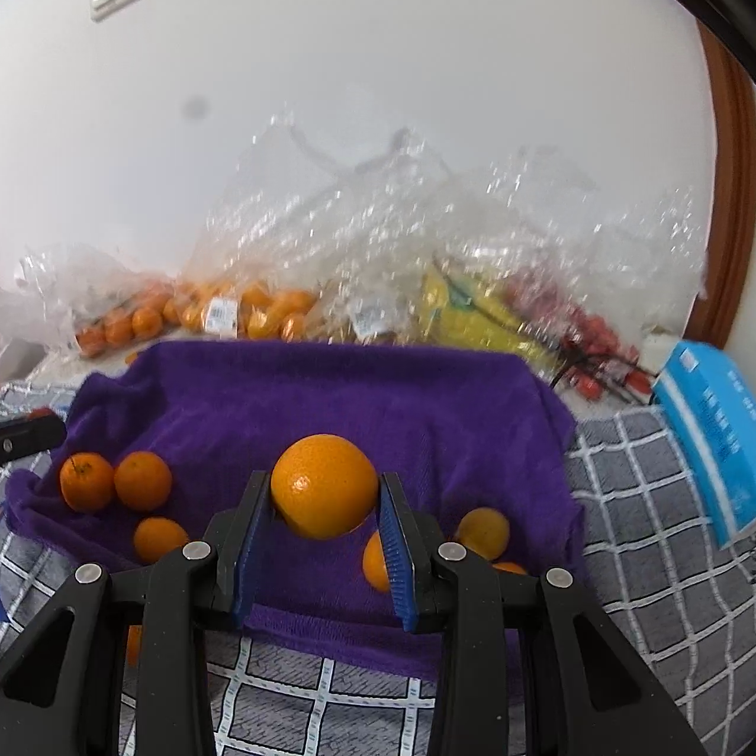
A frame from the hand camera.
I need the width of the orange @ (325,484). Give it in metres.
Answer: 0.031 m
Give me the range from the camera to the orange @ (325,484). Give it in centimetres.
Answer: 10.3 cm
